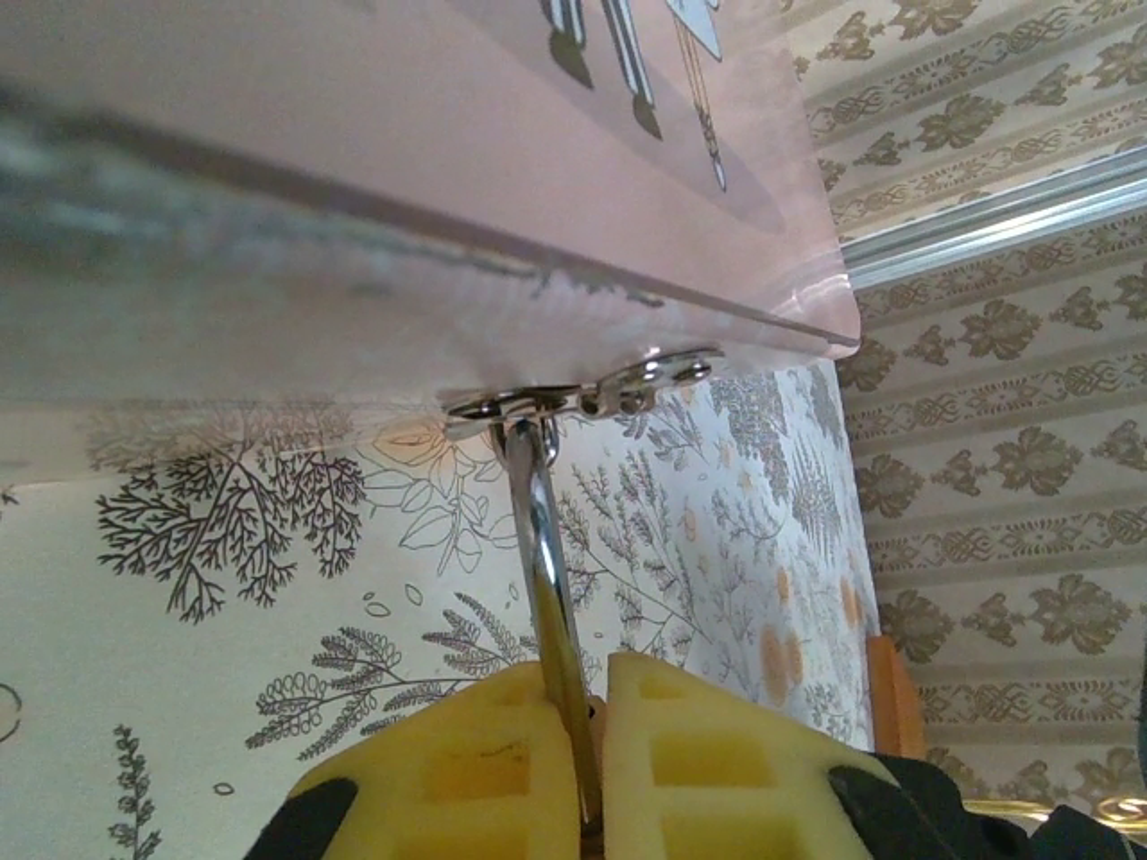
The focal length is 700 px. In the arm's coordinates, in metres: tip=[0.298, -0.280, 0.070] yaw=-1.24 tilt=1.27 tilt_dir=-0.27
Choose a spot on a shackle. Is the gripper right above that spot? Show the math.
Shackle: pixel (543, 554)
Where the gripper would land: (313, 705)
Error right in the image ≈ -0.026 m, after correcting for the viewing angle (in raw pixels, the point is right of the landing spot)
Error up in the image ≈ 0.010 m
Image right, in the arm's axes = (cos(yaw), sin(yaw)) = (cos(-1.24), sin(-1.24)) = (0.325, -0.946)
Image up, in the arm's axes = (-sin(yaw), cos(yaw)) = (0.946, 0.325)
Move = error right · image right + error up · image up = -0.026 · (0.325, -0.946) + 0.010 · (0.946, 0.325) = (0.001, 0.028) m
New position = tip + move = (0.298, -0.280) + (0.001, 0.028) = (0.299, -0.252) m
Distance to move = √(0.001² + 0.028²) = 0.028 m
Lined up (within 0.02 m)? 0.028 ≥ 0.02, so no
